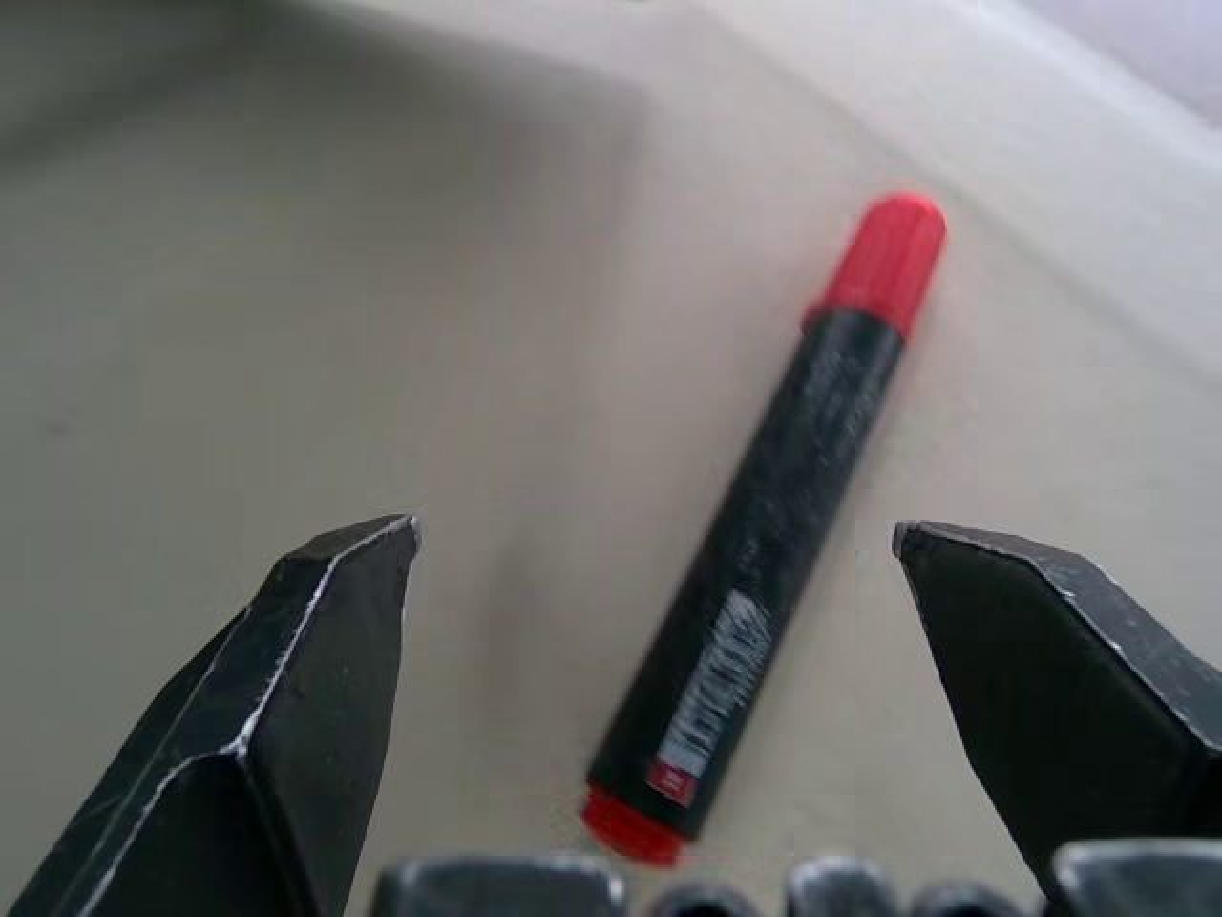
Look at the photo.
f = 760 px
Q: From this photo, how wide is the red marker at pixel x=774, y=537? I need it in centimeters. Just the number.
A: 1.9
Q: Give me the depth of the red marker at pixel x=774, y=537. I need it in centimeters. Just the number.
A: 12.9
